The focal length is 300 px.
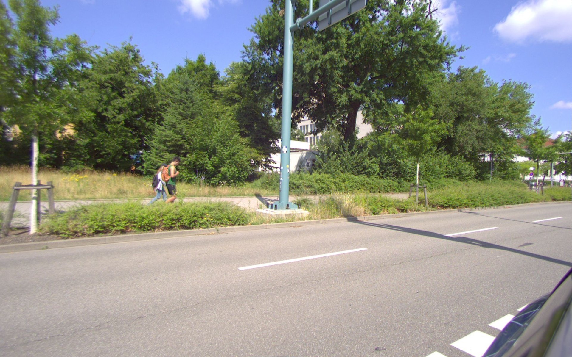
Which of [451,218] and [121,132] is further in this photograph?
[121,132]

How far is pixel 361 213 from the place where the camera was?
10838mm

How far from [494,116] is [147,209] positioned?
34.2 m

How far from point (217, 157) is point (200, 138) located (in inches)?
54.7

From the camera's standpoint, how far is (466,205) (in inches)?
577

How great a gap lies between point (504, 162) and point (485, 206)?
78.5ft

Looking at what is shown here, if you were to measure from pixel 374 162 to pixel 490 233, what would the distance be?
1295 centimetres

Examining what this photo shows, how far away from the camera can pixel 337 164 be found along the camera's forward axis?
61.5 ft

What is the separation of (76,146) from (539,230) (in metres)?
26.3

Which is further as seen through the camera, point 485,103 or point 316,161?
point 485,103

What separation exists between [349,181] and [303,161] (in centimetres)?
2059

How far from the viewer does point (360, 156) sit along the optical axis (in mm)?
20244

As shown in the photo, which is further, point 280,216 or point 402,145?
point 402,145

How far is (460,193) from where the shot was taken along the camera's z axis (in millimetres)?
14731

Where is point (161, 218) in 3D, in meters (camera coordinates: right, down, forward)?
(-2.96, 1.03, 7.25)

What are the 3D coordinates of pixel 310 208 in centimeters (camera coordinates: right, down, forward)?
(97, 113, 1017)

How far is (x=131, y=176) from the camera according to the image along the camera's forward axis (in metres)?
19.4

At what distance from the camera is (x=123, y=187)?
46.9 feet

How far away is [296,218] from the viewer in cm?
944

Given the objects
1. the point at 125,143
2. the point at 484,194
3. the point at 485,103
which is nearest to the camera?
the point at 484,194

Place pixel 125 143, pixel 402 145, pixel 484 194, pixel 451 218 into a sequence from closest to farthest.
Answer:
pixel 451 218, pixel 402 145, pixel 484 194, pixel 125 143

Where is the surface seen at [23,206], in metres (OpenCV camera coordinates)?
(-8.65, 1.00, 9.91)

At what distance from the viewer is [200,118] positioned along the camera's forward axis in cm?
1886
